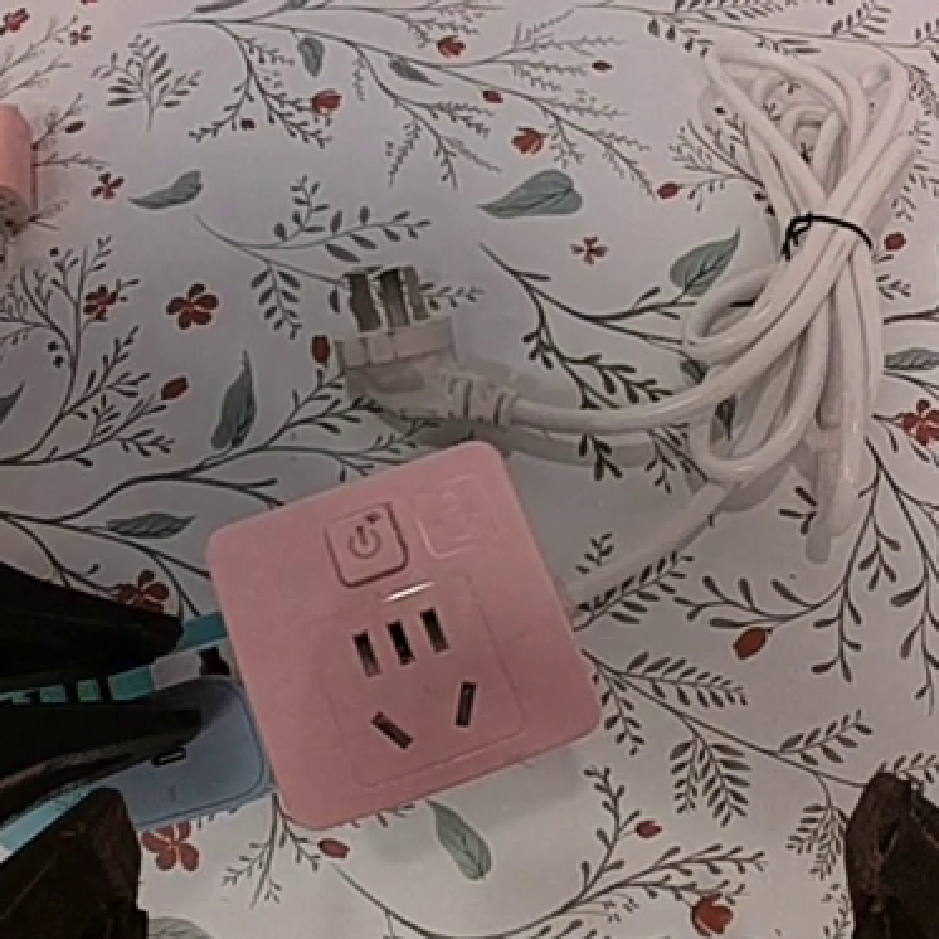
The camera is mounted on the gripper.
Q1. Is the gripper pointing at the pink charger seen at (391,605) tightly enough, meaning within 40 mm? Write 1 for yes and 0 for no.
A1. 1

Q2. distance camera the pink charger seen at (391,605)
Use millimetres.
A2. 149 mm

